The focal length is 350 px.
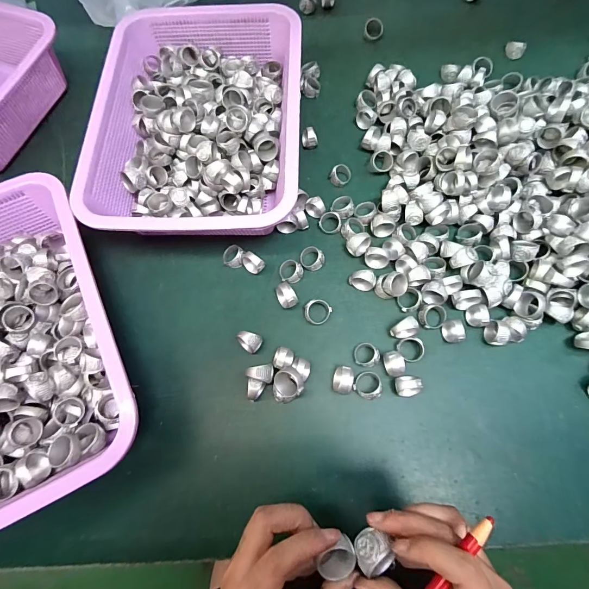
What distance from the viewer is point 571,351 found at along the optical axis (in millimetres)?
352

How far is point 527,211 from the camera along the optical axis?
1.204 feet

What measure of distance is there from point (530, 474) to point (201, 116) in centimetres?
49.2

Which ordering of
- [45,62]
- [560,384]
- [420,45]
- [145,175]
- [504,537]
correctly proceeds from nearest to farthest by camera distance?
1. [504,537]
2. [560,384]
3. [145,175]
4. [45,62]
5. [420,45]

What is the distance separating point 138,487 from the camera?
326 millimetres

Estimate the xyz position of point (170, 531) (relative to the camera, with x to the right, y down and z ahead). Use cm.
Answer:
(-11.2, 21.5, 31.7)

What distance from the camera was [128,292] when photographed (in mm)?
390

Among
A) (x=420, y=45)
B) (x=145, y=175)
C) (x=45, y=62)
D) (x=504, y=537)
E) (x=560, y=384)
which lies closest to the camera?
(x=504, y=537)

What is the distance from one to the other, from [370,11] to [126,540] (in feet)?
2.335

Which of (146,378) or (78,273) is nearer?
(78,273)

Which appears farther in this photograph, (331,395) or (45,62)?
(45,62)

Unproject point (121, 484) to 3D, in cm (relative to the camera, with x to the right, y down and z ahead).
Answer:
(-16.2, 17.8, 32.7)

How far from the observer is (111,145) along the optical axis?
391 millimetres

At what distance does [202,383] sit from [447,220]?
0.317 m

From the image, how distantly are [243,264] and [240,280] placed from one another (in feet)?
0.059

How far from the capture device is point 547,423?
0.328 metres

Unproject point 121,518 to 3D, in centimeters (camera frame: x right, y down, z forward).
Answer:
(-15.9, 20.6, 32.1)

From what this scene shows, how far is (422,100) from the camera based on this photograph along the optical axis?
42.4 cm

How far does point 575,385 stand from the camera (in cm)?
34.1

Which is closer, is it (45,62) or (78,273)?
(78,273)

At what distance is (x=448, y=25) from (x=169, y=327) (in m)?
0.568

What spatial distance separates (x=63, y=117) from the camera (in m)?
0.492

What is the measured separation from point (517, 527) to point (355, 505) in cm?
13.9
